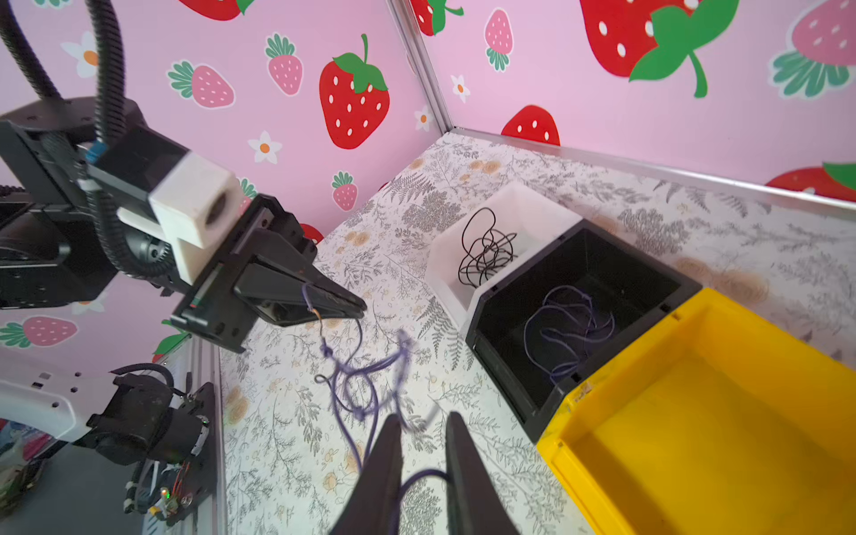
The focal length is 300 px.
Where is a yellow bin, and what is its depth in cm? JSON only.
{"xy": [702, 437], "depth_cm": 24.2}
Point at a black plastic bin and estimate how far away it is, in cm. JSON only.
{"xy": [631, 285], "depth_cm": 30.7}
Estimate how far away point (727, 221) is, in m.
0.341
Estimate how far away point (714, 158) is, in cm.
38.7
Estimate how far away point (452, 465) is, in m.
0.075
